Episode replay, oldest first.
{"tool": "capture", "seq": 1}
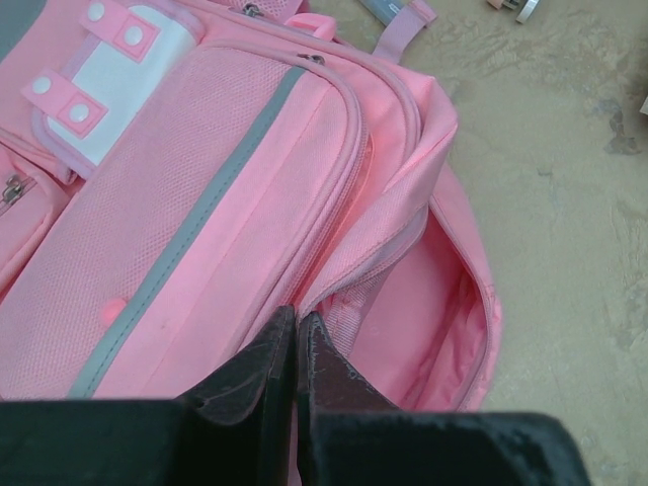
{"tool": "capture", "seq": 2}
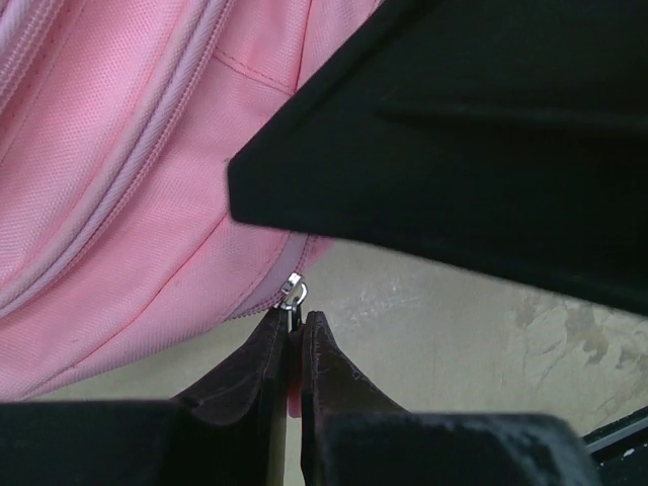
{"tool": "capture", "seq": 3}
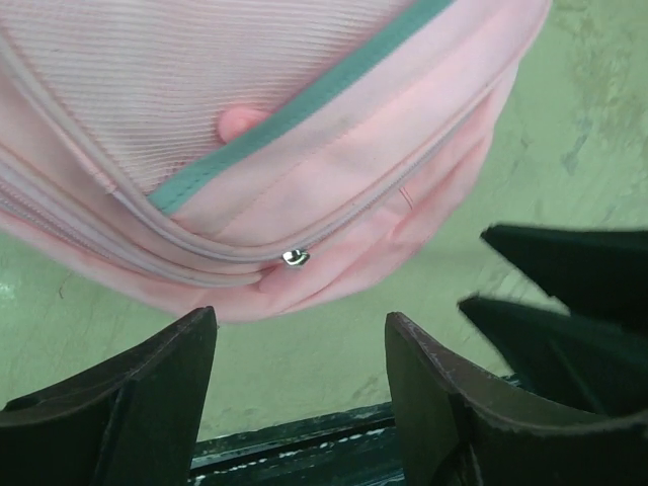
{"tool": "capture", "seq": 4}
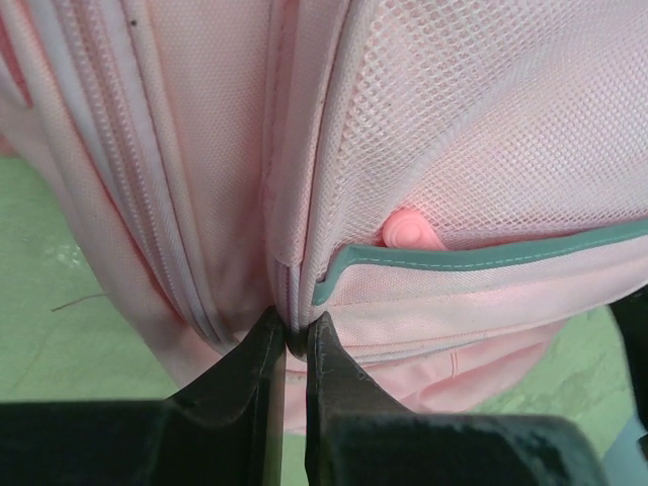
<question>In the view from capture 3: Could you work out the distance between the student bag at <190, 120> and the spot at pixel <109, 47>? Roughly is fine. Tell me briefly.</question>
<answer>Roughly 0.03m in a straight line.</answer>
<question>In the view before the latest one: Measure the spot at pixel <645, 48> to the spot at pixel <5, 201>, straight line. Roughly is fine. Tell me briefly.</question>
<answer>0.57m</answer>
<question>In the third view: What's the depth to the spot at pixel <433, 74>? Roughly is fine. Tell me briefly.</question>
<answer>Maybe 0.19m.</answer>
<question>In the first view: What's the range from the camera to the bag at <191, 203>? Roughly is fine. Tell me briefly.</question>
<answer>That's 0.21m.</answer>
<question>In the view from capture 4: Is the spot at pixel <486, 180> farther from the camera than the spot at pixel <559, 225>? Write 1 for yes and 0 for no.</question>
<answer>0</answer>
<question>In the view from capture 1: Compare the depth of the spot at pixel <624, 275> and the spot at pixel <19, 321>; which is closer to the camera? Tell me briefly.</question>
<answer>The spot at pixel <19, 321> is closest.</answer>
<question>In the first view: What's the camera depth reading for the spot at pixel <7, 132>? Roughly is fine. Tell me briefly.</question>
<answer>About 0.28m from the camera.</answer>
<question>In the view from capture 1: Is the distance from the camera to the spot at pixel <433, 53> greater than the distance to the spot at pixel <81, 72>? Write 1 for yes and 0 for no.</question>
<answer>1</answer>
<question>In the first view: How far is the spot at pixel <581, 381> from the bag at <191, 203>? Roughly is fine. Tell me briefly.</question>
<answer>The distance is about 0.33m.</answer>
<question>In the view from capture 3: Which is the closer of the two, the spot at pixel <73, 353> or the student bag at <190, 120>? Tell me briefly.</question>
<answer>The student bag at <190, 120>, by the look of it.</answer>
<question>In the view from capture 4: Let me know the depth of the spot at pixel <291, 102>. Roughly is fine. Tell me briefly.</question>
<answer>0.10m, roughly.</answer>
